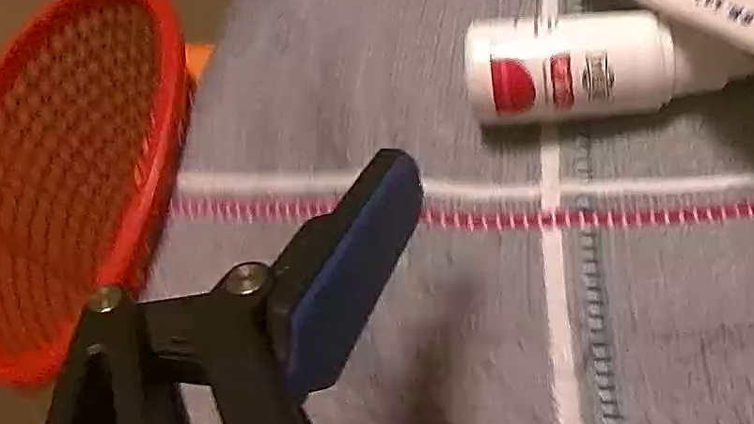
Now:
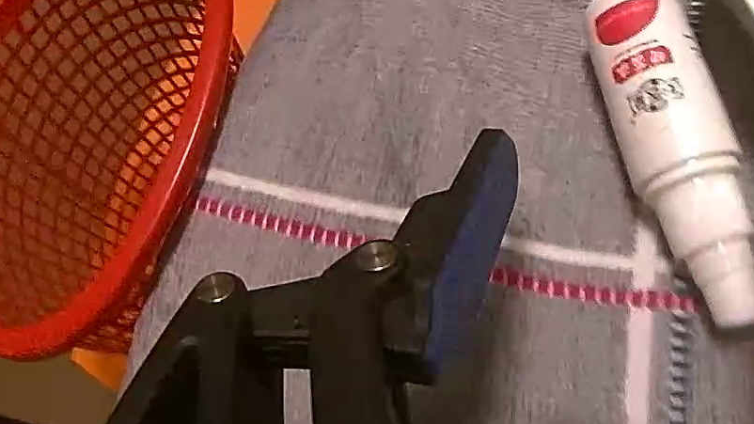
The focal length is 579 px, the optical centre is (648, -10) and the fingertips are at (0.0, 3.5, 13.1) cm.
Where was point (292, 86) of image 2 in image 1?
[239, 96]
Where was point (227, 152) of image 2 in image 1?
[192, 160]
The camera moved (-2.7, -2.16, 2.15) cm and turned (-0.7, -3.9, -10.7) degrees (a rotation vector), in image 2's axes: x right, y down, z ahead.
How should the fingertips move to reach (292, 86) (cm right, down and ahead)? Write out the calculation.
Same point in image 1: (239, 96)
Lens distortion: too large to triangulate
Depth by eye ≈ 15.5 cm
Right of the camera ≈ -11.2 cm
Down from the camera ≈ 3.0 cm
From the fingertips = (right, down, depth) − fingertips = (-11.2, 3.0, 15.5) − (0.0, 3.5, 13.1) = (-11.2, -0.5, 2.4) cm
Between the fingers? no
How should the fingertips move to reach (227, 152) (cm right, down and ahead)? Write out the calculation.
Same point in image 1: (192, 160)
Lens distortion: too large to triangulate
Depth by eye ≈ 13.6 cm
Right of the camera ≈ -12.8 cm
Down from the camera ≈ 4.9 cm
From the fingertips = (right, down, depth) − fingertips = (-12.8, 4.9, 13.6) − (0.0, 3.5, 13.1) = (-12.8, 1.4, 0.5) cm
Between the fingers? no
